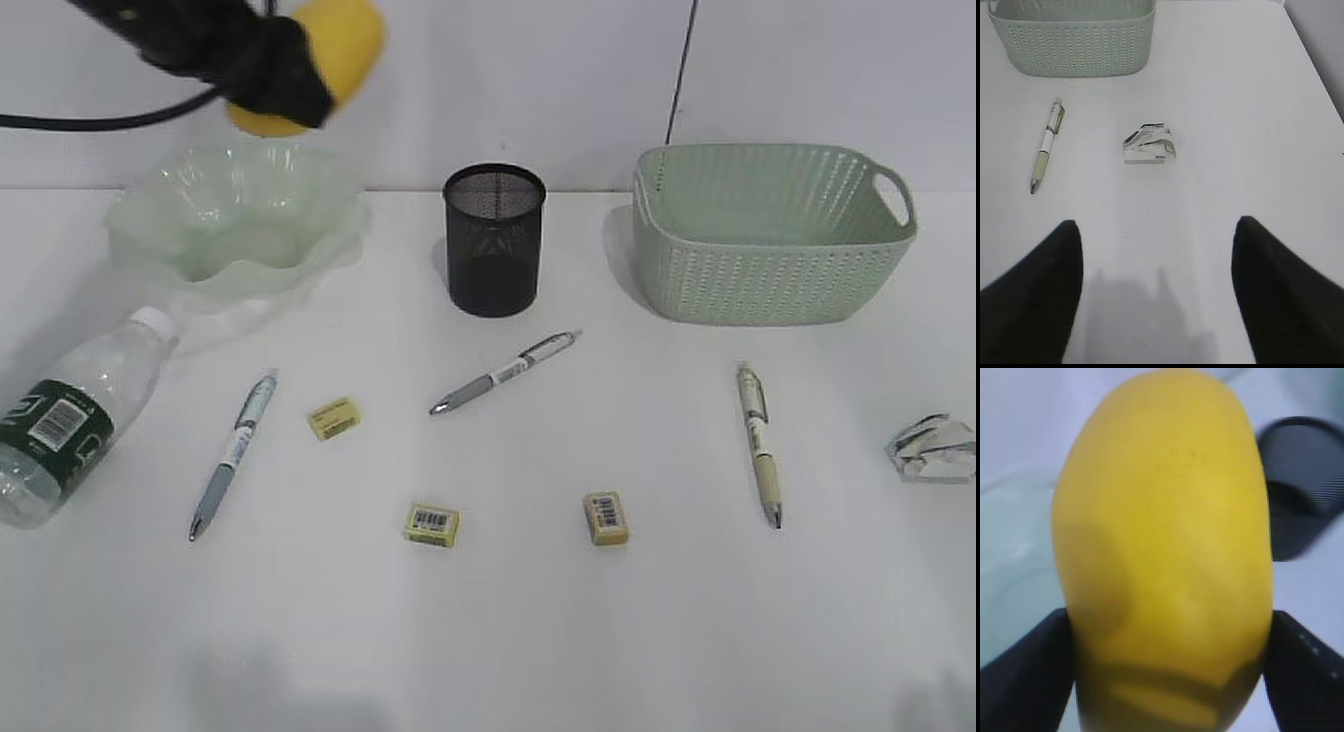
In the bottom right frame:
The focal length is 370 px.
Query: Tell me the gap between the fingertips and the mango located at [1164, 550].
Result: 47 millimeters
